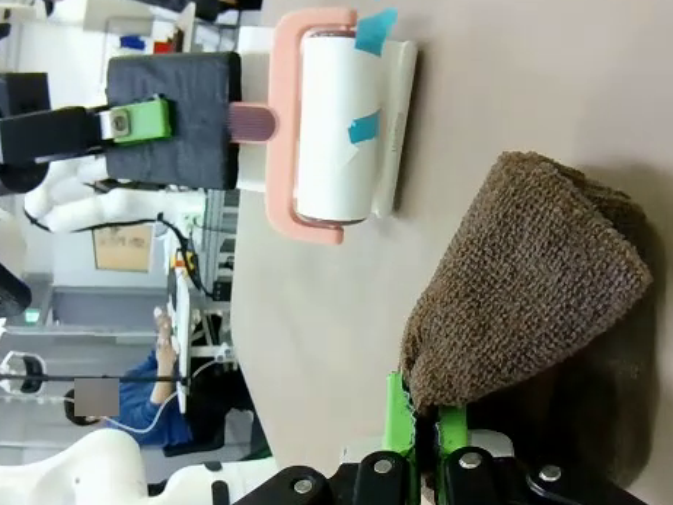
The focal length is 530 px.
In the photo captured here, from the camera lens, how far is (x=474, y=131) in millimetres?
244

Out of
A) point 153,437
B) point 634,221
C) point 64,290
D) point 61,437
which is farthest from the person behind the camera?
point 64,290

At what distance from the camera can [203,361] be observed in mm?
2259

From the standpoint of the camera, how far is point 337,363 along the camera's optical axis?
15.70 inches

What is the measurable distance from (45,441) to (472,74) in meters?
4.31

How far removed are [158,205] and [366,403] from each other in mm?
1853

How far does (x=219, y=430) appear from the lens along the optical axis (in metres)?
2.45

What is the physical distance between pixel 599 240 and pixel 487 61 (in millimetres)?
145

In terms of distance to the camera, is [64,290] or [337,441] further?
[64,290]

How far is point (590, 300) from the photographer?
119 mm

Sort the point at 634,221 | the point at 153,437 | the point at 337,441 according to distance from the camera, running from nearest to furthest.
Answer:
the point at 634,221, the point at 337,441, the point at 153,437

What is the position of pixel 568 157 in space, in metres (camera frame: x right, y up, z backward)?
(0.089, 0.036, -0.188)

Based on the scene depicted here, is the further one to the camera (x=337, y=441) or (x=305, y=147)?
(x=337, y=441)

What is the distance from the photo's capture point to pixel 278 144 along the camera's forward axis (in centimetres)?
29.5

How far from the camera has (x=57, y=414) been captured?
382.4 cm

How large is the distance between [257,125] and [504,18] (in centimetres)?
14.8

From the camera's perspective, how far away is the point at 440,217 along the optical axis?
272 millimetres

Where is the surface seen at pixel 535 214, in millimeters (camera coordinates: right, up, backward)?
(48, 9, -122)

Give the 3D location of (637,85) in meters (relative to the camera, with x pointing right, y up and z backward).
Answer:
(0.102, 0.056, -0.155)

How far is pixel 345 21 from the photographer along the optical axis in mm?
266

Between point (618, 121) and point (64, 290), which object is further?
point (64, 290)

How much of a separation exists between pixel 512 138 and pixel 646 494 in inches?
6.01
